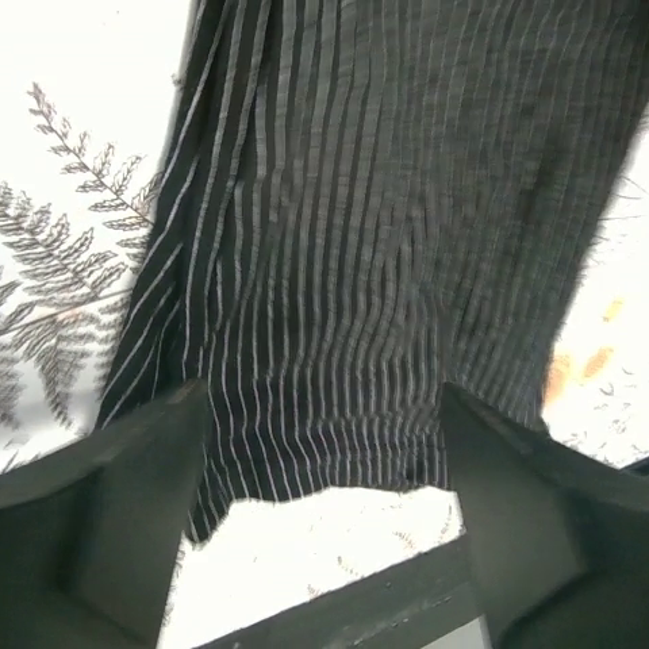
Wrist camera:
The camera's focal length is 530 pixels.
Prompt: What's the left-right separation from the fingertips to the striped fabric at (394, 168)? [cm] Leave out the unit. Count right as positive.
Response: +2.0

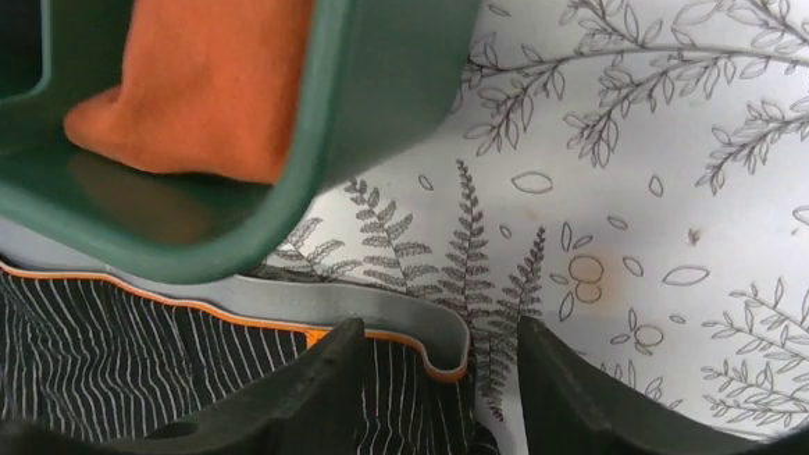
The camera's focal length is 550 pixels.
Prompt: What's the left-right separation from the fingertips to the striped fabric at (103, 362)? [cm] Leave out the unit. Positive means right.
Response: -13.2

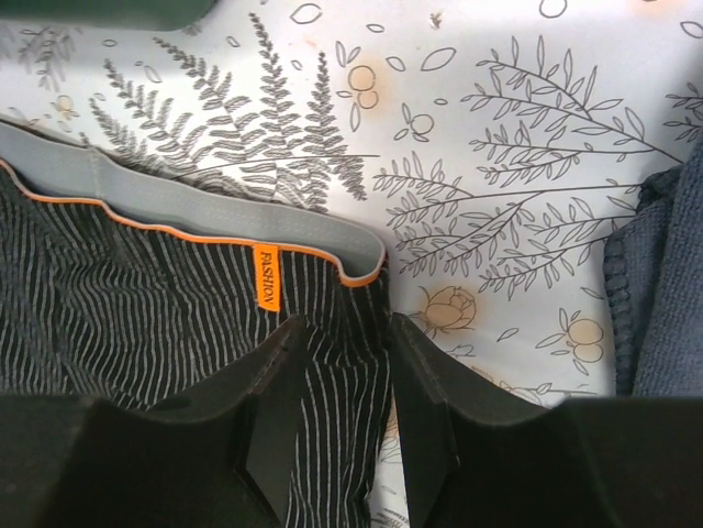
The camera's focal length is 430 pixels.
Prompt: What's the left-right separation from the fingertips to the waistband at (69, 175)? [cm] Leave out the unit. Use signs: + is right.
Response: -12.9

